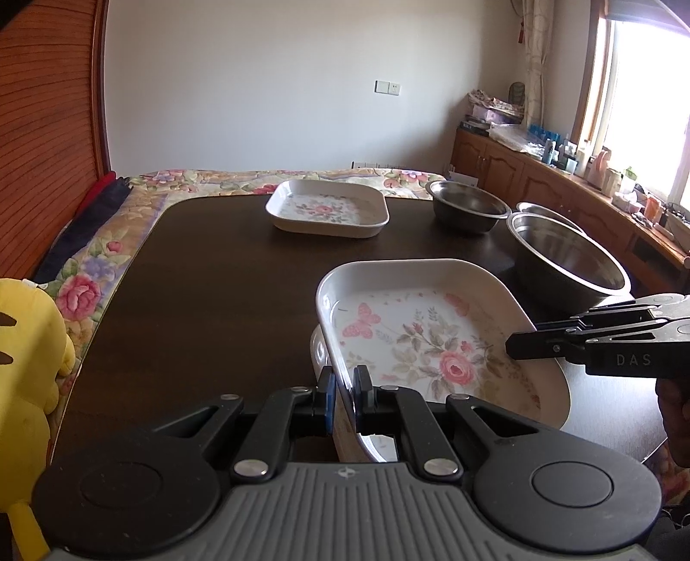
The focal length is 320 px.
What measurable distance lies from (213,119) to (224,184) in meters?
0.901

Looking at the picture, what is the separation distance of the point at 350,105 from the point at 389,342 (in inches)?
79.80

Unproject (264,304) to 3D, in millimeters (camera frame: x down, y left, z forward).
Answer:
(4, 68, 252)

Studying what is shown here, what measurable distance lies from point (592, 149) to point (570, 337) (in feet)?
6.428

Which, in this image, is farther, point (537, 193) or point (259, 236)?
point (537, 193)

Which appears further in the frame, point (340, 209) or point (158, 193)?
point (158, 193)

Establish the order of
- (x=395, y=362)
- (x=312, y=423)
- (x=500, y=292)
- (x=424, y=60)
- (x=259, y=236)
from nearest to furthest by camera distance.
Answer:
(x=312, y=423) < (x=395, y=362) < (x=500, y=292) < (x=259, y=236) < (x=424, y=60)

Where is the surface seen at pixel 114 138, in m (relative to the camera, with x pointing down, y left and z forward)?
(-1.038, 1.517, 1.460)

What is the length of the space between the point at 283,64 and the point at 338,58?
0.341m

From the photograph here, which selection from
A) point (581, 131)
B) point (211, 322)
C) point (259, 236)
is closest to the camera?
point (211, 322)

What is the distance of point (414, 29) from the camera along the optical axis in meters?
1.489

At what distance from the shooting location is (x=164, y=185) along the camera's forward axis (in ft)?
3.316

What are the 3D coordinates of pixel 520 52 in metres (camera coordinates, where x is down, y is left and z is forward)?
(-1.824, -1.265, 1.584)

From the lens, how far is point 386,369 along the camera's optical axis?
6.71 inches

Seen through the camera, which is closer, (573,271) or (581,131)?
(573,271)

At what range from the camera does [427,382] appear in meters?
0.170

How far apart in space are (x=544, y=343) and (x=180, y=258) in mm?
322

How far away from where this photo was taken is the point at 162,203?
0.897 m

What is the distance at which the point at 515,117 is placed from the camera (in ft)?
5.513

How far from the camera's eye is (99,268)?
56.4 cm

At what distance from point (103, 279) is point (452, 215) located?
698mm

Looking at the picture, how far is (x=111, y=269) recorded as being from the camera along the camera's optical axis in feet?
1.920

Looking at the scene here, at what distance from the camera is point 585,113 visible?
125.1 cm
